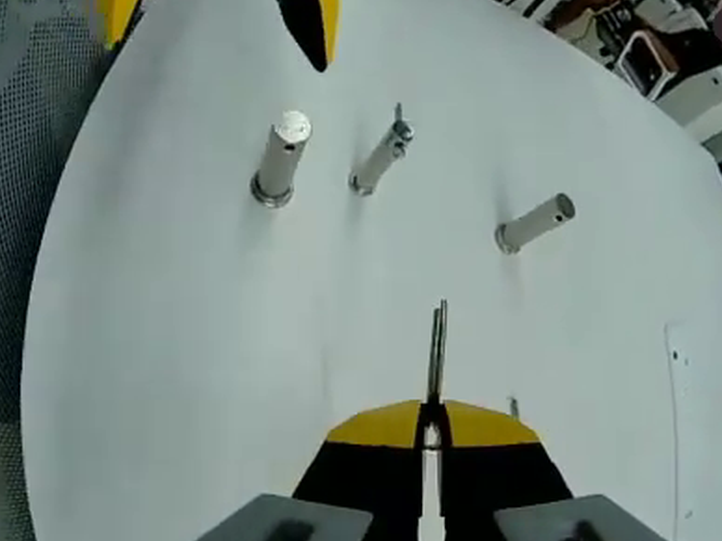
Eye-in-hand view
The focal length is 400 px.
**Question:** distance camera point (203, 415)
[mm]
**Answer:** 183 millimeters.

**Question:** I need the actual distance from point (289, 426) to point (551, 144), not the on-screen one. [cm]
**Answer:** 35.5 centimeters.

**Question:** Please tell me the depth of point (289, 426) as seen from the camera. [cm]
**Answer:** 19.7 centimeters.

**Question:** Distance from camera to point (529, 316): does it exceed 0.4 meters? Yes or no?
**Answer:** No.

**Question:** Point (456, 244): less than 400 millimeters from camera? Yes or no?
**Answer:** Yes.

